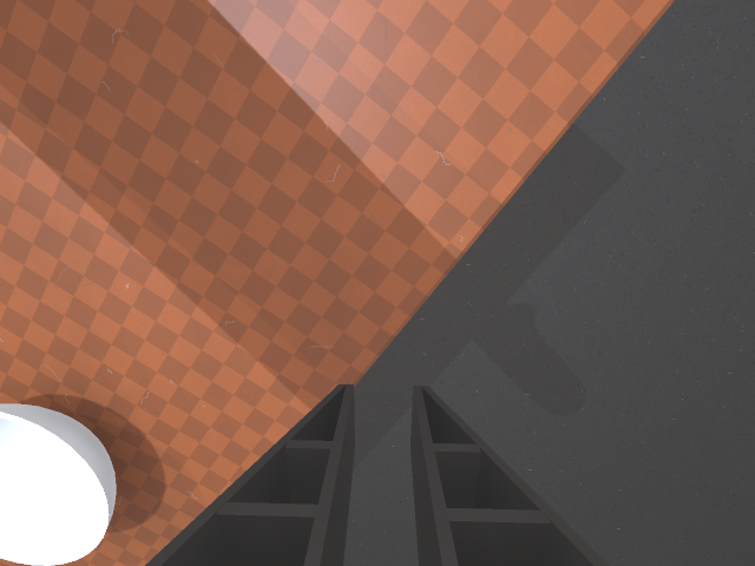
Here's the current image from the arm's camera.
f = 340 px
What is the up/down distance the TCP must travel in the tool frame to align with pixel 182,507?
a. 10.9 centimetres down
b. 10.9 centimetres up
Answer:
a
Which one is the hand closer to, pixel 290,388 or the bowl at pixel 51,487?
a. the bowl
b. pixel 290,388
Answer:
b
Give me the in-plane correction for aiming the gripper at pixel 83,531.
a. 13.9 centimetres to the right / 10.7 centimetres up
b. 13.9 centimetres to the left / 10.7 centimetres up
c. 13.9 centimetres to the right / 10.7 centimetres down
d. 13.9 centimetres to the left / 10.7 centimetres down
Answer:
d
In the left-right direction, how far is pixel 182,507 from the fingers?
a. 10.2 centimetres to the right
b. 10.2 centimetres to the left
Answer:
b
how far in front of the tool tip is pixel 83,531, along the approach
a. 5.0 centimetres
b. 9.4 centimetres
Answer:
a
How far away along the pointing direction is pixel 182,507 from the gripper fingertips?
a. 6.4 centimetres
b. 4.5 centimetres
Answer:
a
